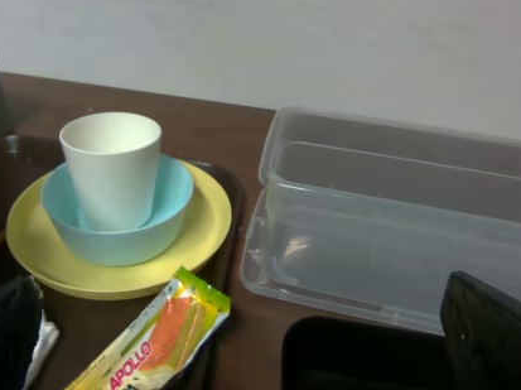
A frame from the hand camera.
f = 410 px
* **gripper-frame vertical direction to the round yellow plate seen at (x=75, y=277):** down
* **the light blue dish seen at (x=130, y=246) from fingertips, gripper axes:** 8 cm to the left; 11 cm down; 18 cm forward
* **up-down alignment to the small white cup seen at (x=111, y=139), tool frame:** 6 cm down
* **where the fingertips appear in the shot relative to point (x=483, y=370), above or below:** above
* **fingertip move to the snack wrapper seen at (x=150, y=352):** 5 cm to the left; 14 cm down; 10 cm forward
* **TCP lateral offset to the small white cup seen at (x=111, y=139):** 10 cm to the left
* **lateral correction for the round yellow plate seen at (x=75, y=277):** 12 cm to the left
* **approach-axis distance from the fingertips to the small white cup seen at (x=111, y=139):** 25 cm
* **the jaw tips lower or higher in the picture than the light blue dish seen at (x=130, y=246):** lower
